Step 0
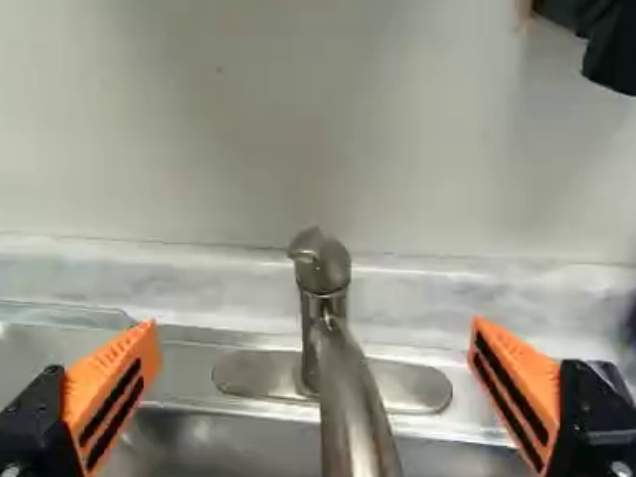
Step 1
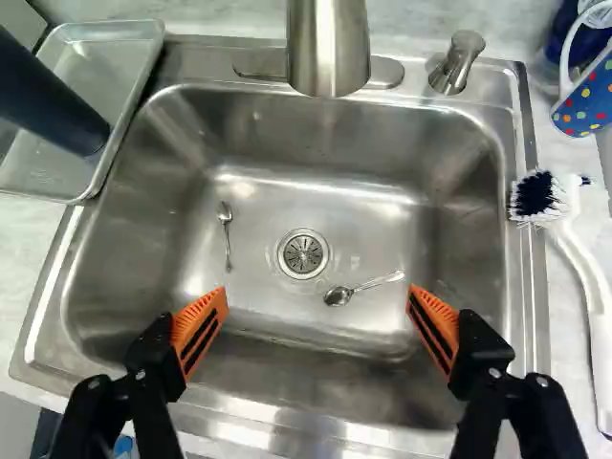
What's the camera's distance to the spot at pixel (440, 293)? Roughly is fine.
In camera coordinates, the spot at pixel (440, 293) has a depth of 377 mm.
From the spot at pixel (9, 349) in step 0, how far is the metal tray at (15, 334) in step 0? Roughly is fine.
The 3D distance between the spot at pixel (9, 349) in step 0 and the metal tray at (15, 334) in step 0 comes to 22 mm.
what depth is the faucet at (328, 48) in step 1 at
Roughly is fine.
Measured from the camera, the faucet at (328, 48) in step 1 is 119 mm away.
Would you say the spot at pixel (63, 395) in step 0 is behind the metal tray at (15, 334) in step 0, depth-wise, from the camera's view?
no
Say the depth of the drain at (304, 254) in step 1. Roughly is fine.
From where the picture was taken, the drain at (304, 254) in step 1 is about 484 mm away.
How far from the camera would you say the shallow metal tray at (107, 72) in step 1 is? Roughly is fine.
From the look of it, the shallow metal tray at (107, 72) in step 1 is 372 mm from the camera.
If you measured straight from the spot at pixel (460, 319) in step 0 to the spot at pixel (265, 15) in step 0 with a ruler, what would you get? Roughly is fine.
The spot at pixel (460, 319) in step 0 and the spot at pixel (265, 15) in step 0 are 373 mm apart.
